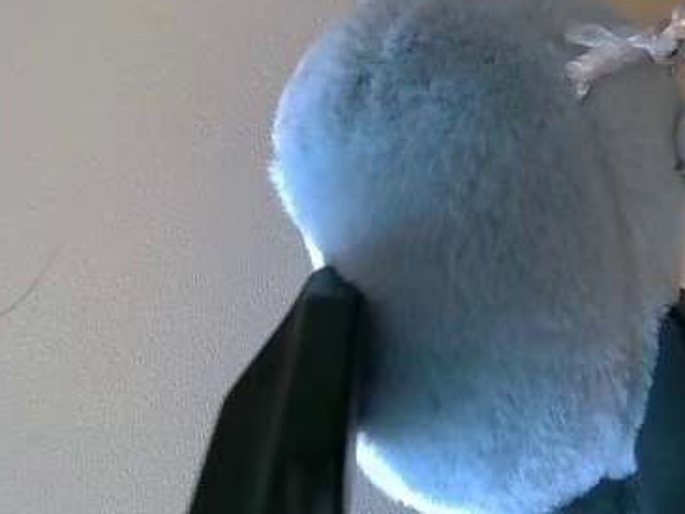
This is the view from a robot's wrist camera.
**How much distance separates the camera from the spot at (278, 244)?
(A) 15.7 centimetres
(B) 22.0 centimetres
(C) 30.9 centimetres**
A

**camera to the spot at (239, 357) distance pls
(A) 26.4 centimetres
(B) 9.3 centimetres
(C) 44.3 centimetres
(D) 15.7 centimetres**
D

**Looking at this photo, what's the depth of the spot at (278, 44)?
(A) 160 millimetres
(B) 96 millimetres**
A

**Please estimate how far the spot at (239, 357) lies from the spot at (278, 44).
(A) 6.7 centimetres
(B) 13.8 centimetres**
A

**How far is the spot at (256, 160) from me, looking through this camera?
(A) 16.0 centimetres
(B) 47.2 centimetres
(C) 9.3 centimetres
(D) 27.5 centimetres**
A

